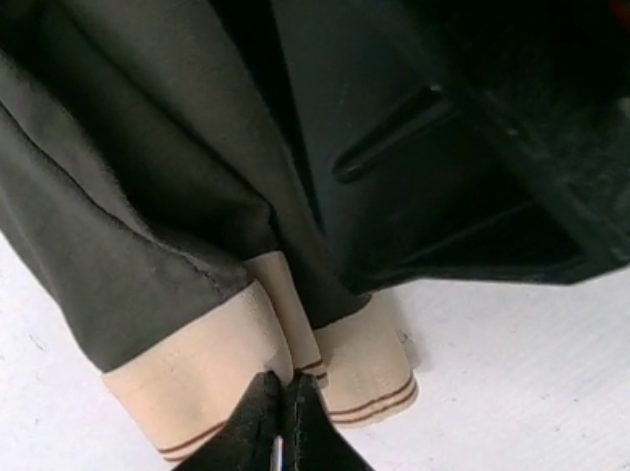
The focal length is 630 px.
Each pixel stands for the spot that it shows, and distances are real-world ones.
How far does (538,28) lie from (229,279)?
9.2cm

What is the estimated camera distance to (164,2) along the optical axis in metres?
0.132

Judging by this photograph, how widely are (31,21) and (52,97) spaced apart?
0.022 meters

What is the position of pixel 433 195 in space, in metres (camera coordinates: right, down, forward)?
(0.018, -0.006, 0.096)

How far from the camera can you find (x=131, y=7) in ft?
0.439

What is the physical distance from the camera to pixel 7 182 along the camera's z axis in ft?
0.448

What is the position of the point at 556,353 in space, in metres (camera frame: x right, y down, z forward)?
(0.065, 0.032, 0.167)

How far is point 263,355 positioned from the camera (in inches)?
5.55

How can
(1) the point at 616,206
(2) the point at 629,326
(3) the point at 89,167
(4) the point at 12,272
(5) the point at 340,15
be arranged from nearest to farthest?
(1) the point at 616,206
(5) the point at 340,15
(3) the point at 89,167
(2) the point at 629,326
(4) the point at 12,272

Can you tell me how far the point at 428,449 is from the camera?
19.5 centimetres

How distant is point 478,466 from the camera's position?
0.194 meters

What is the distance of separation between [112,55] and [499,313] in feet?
0.370

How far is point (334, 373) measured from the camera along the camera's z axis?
160mm

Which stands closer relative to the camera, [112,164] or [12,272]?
[112,164]

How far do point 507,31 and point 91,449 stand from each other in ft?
0.739

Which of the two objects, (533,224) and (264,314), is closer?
(533,224)

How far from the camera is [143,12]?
134mm

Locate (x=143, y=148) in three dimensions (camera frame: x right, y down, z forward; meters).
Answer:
(-0.038, -0.019, 0.141)

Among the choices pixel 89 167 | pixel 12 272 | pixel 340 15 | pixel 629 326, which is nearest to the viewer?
pixel 340 15

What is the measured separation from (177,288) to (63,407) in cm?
11.7

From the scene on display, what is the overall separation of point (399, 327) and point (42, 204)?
0.096 meters

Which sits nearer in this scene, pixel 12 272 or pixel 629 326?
pixel 629 326

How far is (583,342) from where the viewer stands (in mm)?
164
